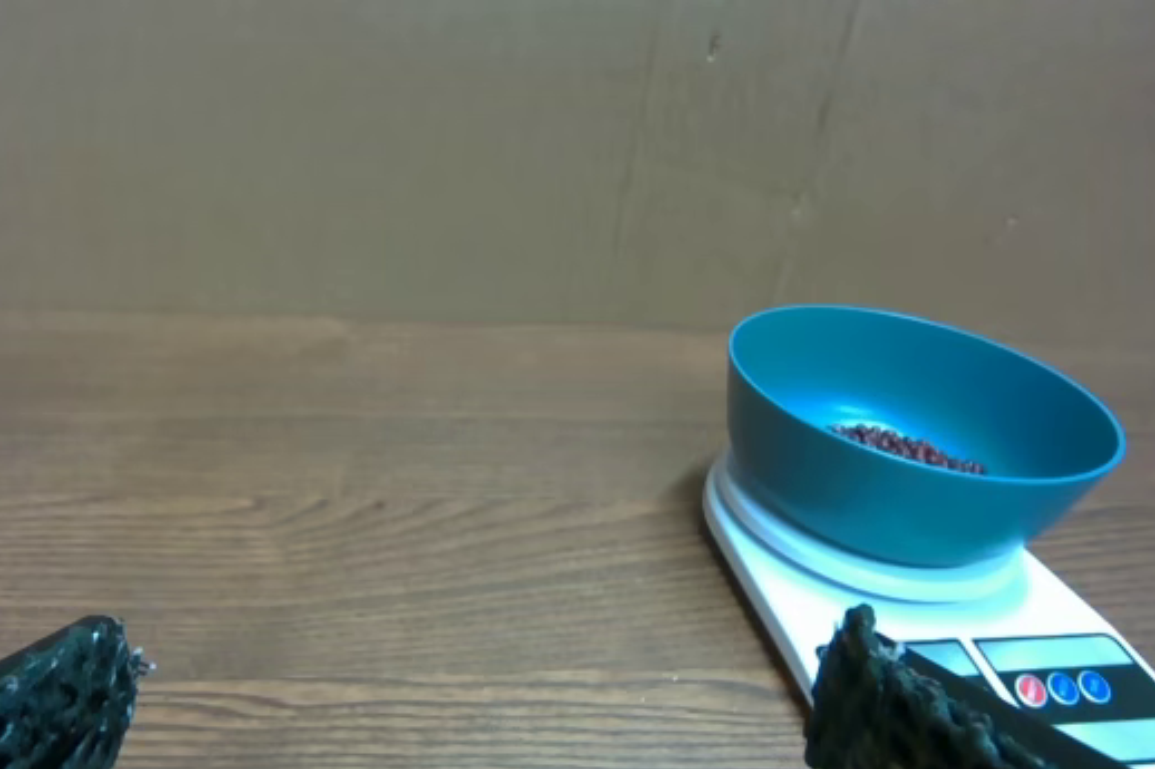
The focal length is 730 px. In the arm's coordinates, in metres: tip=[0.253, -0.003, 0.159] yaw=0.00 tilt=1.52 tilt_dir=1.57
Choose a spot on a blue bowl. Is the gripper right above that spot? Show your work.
Blue bowl: at (848, 366)
Going straight down, the gripper lands: below the image
Error right in the image ≈ 0.217 m
Error up in the image ≈ 0.311 m
Image right, in the arm's axes = (cos(yaw), sin(yaw)) = (cos(0.00), sin(0.00)) = (1.000, 0.000)
Image up, in the arm's axes = (-sin(yaw), cos(yaw)) = (0.000, 1.000)
Move = error right * image right + error up * image up = 0.217 * (1.000, 0.000) + 0.311 * (0.000, 1.000) = (0.217, 0.311) m
Goal = tip + move = (0.253, -0.003) + (0.217, 0.311) = (0.470, 0.308) m
Length of the move = sqrt(0.217^2 + 0.311^2) = 0.379 m
Lined up (within 0.02 m)? 0.379 >= 0.02, so no
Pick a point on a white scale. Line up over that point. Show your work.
White scale: at (991, 616)
Going straight down, the gripper lands: below the image
Error right in the image ≈ 0.237 m
Error up in the image ≈ 0.167 m
Image right, in the arm's axes = (cos(yaw), sin(yaw)) = (cos(0.00), sin(0.00)) = (1.000, 0.000)
Image up, in the arm's axes = (-sin(yaw), cos(yaw)) = (0.000, 1.000)
Move = error right * image right + error up * image up = 0.237 * (1.000, 0.000) + 0.167 * (0.000, 1.000) = (0.237, 0.167) m
Goal = tip + move = (0.253, -0.003) + (0.237, 0.167) = (0.490, 0.164) m
Length of the move = sqrt(0.237^2 + 0.167^2) = 0.290 m
Lined up before the move (within 0.02 m)? 0.290 >= 0.02, so no
